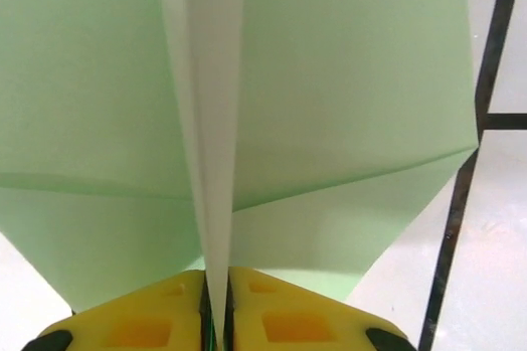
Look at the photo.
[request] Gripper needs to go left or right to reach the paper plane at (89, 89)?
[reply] left
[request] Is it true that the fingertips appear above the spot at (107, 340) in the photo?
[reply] yes
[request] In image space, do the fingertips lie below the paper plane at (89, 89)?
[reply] yes
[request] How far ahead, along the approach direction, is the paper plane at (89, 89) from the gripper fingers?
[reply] around 1.7 cm
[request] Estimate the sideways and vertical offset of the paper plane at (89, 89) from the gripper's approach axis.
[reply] left 2.9 cm; up 4.3 cm
